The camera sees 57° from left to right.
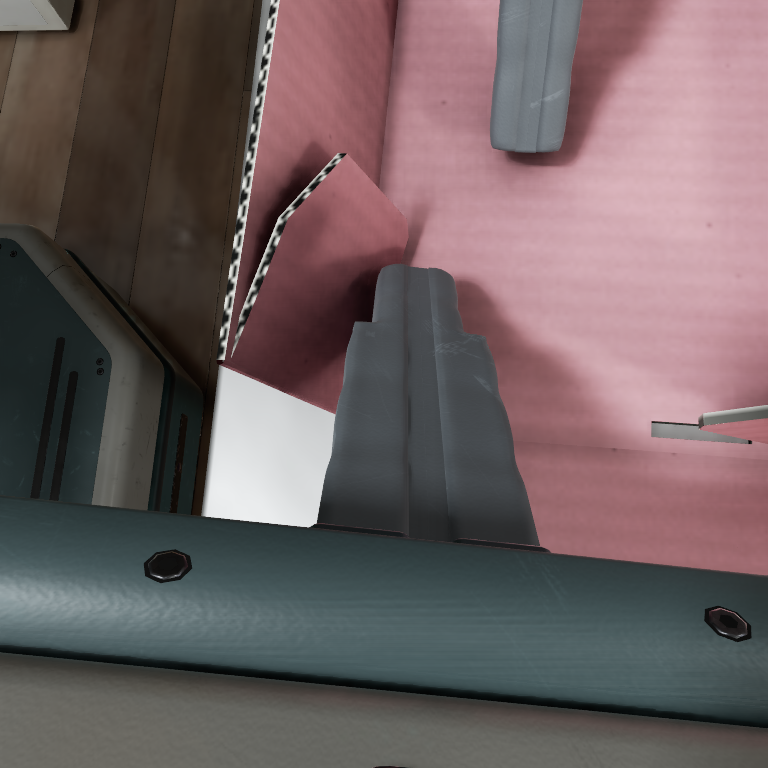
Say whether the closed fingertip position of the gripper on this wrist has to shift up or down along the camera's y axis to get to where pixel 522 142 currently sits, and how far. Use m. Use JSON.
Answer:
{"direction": "up", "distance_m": 0.049}

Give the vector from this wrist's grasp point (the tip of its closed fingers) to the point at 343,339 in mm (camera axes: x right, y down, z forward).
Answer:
(-20, 11, -9)

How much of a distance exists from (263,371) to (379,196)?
0.064m

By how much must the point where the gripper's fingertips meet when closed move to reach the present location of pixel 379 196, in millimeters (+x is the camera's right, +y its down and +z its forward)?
(-10, -30, -8)

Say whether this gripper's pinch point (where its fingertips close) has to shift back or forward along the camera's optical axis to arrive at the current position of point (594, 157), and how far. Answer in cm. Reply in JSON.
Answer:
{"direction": "forward", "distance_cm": 2.0}

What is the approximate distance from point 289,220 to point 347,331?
4.1 centimetres

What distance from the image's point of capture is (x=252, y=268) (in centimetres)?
16.9

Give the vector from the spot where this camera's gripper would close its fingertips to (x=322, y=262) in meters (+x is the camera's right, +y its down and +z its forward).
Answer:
(-0.024, -0.008, -0.024)

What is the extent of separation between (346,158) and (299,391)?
0.203ft

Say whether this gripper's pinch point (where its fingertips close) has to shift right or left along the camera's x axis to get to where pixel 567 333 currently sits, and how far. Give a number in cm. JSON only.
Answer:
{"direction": "right", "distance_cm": 4.7}

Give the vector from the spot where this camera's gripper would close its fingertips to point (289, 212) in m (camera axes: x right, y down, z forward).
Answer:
(-0.031, -0.018, -0.037)

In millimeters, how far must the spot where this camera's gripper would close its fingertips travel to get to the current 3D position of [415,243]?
28

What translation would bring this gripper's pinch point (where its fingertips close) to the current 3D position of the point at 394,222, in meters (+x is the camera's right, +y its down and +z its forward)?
(-0.005, -0.025, 0.002)

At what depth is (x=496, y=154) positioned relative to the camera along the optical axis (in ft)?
0.755

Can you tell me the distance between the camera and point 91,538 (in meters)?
0.074

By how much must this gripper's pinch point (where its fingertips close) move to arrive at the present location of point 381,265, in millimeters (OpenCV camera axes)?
(-9, -12, 1)

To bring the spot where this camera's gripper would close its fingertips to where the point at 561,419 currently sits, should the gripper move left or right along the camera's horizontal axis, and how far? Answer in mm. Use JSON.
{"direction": "right", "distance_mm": 44}

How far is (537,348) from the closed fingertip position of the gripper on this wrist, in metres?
0.041

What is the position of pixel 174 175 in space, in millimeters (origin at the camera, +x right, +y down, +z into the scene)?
(-341, -339, 1142)

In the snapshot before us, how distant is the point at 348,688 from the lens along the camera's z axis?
0.062 metres
